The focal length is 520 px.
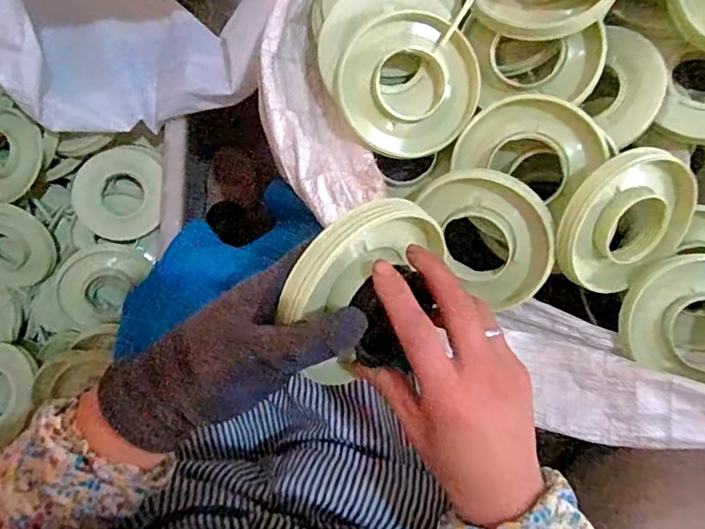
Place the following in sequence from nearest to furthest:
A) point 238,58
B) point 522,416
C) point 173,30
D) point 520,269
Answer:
point 522,416 → point 520,269 → point 238,58 → point 173,30

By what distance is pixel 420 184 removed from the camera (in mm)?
505

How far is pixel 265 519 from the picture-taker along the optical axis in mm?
420

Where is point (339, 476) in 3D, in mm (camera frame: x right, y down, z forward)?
(-11, 168, 443)

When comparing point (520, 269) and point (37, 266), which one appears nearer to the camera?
point (520, 269)

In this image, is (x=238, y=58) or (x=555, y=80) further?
(x=238, y=58)

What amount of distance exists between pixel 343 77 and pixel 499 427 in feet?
1.046

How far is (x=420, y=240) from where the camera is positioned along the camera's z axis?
36.4 centimetres

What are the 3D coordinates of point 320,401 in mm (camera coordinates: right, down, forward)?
(-28, 115, 461)

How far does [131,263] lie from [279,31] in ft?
1.381

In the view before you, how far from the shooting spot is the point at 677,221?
0.478 metres

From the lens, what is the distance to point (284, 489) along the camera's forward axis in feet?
1.419

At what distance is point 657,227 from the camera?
465 mm

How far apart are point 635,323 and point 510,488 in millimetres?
254

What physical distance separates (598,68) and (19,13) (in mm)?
604

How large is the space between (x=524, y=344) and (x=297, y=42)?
0.362m

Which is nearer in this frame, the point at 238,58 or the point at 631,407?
the point at 631,407

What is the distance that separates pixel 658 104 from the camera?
0.456 meters

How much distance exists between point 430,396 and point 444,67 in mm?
308

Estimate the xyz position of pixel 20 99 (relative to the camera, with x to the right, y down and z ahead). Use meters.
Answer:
(-0.406, -0.203, 0.606)

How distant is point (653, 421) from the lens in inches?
17.35

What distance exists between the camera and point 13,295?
2.467 ft

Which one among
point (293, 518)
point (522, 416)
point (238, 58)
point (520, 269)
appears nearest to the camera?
point (522, 416)
